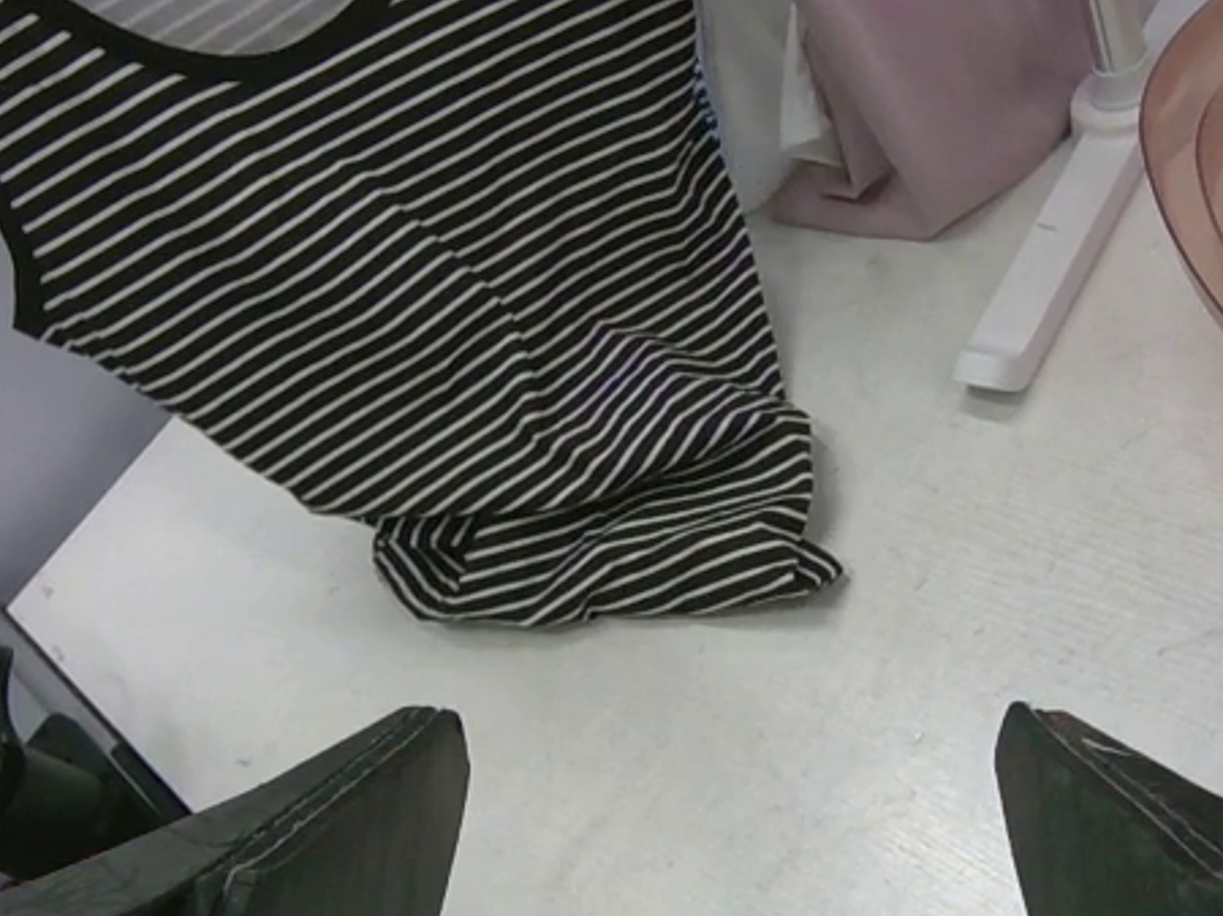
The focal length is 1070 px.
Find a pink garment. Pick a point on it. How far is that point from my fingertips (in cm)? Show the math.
Where the fingertips would meet: at (715, 707), depth ≈ 14.9 cm
Pink garment: at (949, 58), depth ≈ 48.8 cm
Forward = object depth − fingertip depth = 48.8 − 14.9 = 33.9 cm
Right of the fingertips ≈ 10.1 cm
Down from the fingertips ≈ -25.5 cm
Straight-line distance = √(forward² + right² + down²) = √(33.9² + 10.1² + (-25.5)²) = 43.6 cm
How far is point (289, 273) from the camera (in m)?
0.44
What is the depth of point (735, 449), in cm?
51.3
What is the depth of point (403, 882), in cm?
12.3
